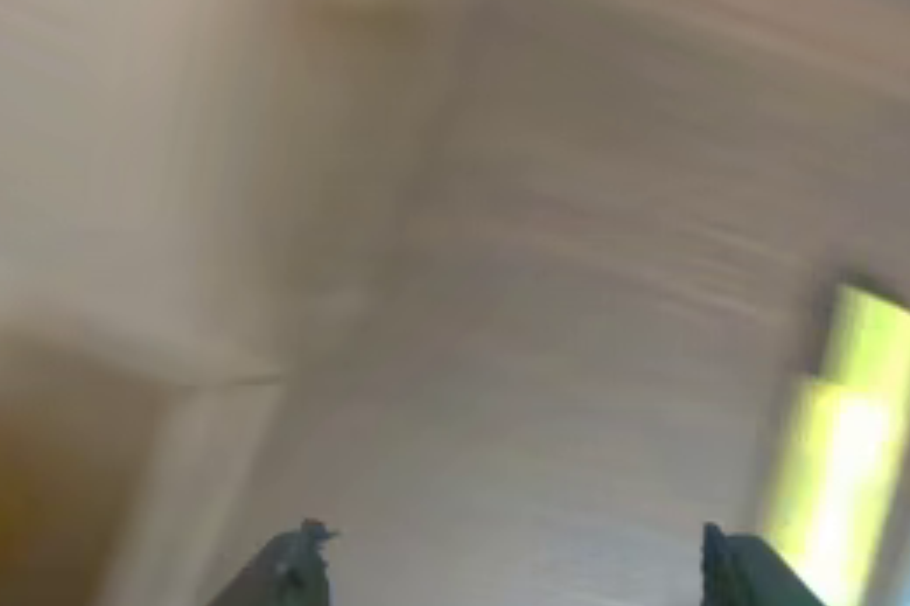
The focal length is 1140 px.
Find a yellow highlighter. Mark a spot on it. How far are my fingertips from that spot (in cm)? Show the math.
Where the fingertips would meet: pixel (519, 589), depth ≈ 9.5 cm
Yellow highlighter: pixel (848, 436), depth ≈ 39.4 cm
Ahead = object depth − fingertip depth = 39.4 − 9.5 = 29.9 cm
Right of the fingertips ≈ 11.4 cm
Down from the fingertips ≈ 5.7 cm
Straight-line distance = √(ahead² + right² + down²) = √(29.9² + 11.4² + 5.7²) = 32.5 cm
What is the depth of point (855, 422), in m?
0.395
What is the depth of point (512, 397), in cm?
38.6
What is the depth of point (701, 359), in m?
0.400
